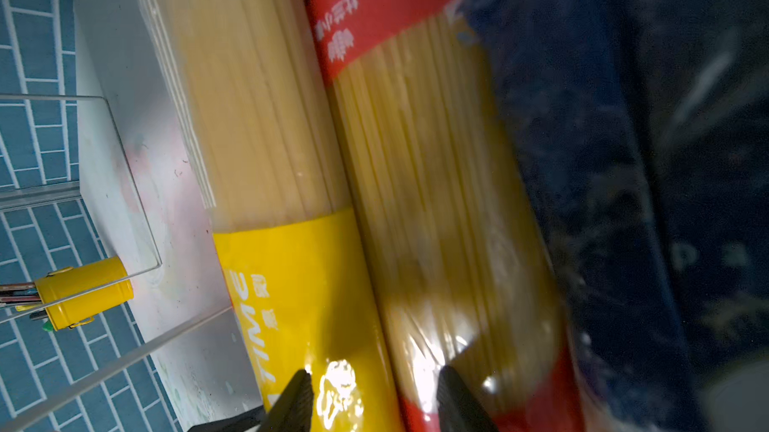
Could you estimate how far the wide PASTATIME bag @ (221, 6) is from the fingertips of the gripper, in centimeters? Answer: Approx. 11.8 cm
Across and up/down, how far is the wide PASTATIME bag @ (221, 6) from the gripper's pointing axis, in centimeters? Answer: Left 4.4 cm / up 10.2 cm
